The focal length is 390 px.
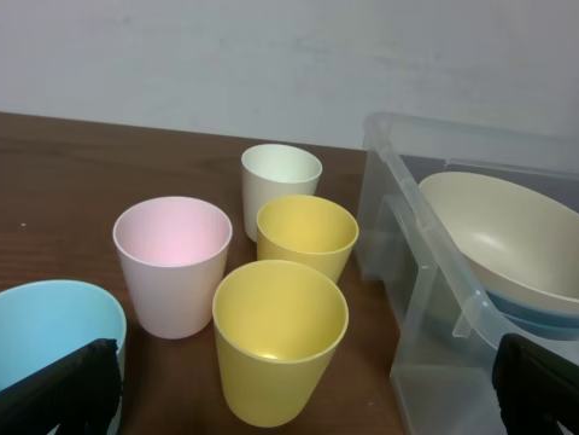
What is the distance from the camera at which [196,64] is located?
538 millimetres

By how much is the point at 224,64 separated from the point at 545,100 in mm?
494

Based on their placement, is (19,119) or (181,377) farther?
(19,119)

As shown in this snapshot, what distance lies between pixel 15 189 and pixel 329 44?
41.7 centimetres

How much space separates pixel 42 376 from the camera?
73 mm

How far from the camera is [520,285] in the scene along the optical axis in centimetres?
23.5

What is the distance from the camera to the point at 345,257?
11.03 inches

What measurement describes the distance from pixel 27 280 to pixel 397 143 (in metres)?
0.34

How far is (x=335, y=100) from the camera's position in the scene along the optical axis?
22.69 inches

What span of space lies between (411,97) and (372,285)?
0.34 m

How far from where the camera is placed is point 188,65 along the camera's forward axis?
0.54 m

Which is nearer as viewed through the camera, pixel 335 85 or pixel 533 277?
pixel 533 277

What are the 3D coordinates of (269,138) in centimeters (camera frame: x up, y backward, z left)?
(12.1, -60.2, 3.0)

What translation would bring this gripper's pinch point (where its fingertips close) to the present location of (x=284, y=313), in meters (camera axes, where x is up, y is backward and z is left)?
(-0.030, -0.167, 0.005)

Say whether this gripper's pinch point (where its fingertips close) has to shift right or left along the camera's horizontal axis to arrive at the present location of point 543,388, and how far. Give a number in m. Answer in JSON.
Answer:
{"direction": "right", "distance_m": 0.048}

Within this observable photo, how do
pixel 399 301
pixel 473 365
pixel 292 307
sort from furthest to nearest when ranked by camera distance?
pixel 399 301, pixel 292 307, pixel 473 365

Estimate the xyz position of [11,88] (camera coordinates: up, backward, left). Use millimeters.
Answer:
(176, -540, 380)

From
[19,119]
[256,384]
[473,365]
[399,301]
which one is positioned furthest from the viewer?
[19,119]

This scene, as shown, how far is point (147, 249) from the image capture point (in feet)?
0.94

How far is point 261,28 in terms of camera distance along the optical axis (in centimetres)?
51.8

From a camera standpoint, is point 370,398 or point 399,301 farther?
point 399,301

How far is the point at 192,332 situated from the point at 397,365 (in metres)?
0.15

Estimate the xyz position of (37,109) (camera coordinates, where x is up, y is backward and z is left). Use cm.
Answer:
(15.2, -55.7, 35.5)

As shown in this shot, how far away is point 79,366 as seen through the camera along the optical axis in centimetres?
8.0

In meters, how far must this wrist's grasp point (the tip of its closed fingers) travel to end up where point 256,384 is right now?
0.13

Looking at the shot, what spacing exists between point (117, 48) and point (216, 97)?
0.14 metres

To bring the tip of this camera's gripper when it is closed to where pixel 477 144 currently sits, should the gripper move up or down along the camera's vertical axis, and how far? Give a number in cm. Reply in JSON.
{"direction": "up", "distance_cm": 10.6}
